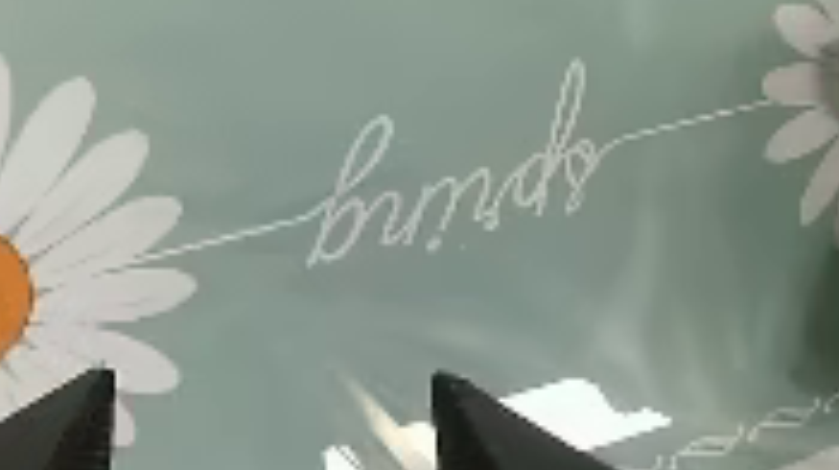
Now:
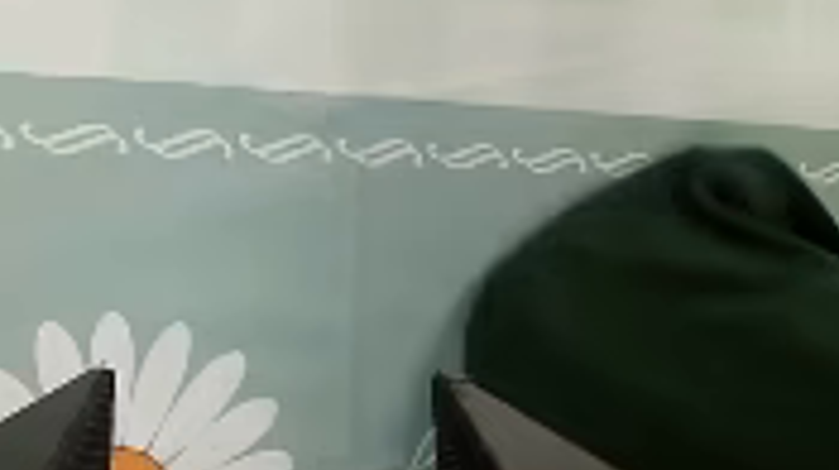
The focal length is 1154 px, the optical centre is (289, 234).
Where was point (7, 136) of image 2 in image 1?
out of view
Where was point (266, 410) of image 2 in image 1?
[132, 147]
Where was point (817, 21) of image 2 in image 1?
out of view
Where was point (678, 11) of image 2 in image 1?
out of view
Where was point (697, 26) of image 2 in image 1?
out of view
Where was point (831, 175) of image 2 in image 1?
out of view
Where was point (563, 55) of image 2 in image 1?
out of view
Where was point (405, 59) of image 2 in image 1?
out of view
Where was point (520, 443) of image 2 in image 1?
on the gripper
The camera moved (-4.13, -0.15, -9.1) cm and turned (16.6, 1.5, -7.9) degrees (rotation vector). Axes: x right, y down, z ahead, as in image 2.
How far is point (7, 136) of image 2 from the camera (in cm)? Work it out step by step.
Match in image 1: out of view, so can't triangulate
Depth ≈ 33.5 cm
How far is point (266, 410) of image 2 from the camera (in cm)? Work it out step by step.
Match in image 1: (132, 147)
Lens distortion: small
Corrected for the turn = (132, 147) rotated by (-16.6, -1.5, 7.9) degrees = (88, 461)
Parallax in x = 88 − 266 = -178 px
Pixels from centre = 88 − 289 = -201 px
Depth = (focal length × move right − pixels from centre × move ahead) / parallax = (1154 × (-4.13) − (-201) × (-9.1)) / (-178) = (-4766.02 − 1829.1) / (-178) = -6595.12 / (-178) = 37.1 cm
